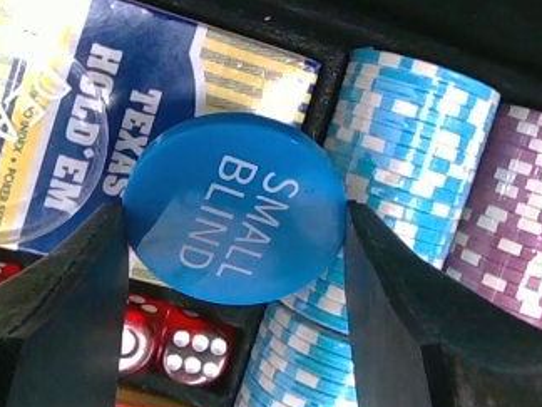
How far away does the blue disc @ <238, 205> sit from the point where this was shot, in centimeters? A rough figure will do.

~14 centimeters

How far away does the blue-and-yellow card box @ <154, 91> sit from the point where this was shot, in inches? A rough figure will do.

~6 inches

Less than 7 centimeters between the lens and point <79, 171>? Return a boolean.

False

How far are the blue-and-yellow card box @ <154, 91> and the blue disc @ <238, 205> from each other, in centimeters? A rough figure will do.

~4 centimeters

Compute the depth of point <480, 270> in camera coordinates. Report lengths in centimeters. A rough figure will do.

~17 centimeters

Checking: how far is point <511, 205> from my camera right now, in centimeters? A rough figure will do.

~17 centimeters

